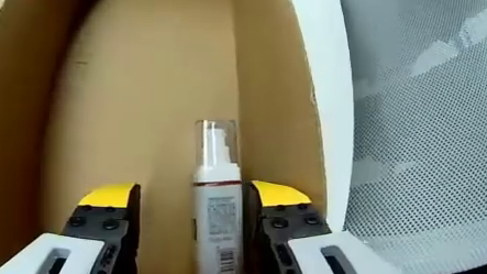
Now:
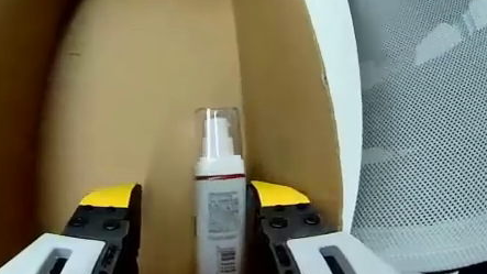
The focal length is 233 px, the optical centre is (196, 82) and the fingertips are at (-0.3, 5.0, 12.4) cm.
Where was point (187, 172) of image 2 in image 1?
[186, 178]
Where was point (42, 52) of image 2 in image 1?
[51, 58]
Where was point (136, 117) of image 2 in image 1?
[140, 125]
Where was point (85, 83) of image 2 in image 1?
[91, 90]
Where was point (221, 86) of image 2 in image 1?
[219, 99]
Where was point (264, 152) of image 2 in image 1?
[255, 160]
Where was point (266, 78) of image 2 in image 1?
[259, 94]
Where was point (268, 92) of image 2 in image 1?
[260, 107]
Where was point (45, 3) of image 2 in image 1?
[58, 13]
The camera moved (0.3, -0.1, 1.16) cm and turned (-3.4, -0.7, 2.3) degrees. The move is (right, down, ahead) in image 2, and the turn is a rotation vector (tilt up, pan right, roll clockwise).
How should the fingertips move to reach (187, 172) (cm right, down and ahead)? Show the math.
Match in image 1: (186, 178)
Lens distortion: too large to triangulate
Depth by eye ≈ 14.3 cm
Right of the camera ≈ -0.6 cm
Down from the camera ≈ 5.8 cm
From the fingertips = (right, down, depth) - fingertips = (-0.6, 5.8, 14.3) - (-0.3, 5.0, 12.4) = (-0.3, 0.8, 1.9) cm
Between the fingers? no
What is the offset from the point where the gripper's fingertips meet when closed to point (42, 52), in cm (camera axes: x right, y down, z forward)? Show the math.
Match in image 1: (51, 58)
Lens distortion: too large to triangulate
Depth by eye ≈ 14.3 cm
Right of the camera ≈ -11.3 cm
Down from the camera ≈ -2.2 cm
From the fingertips = (right, down, depth) - fingertips = (-11.3, -2.2, 14.3) - (-0.3, 5.0, 12.4) = (-11.0, -7.2, 1.9) cm
Between the fingers? no
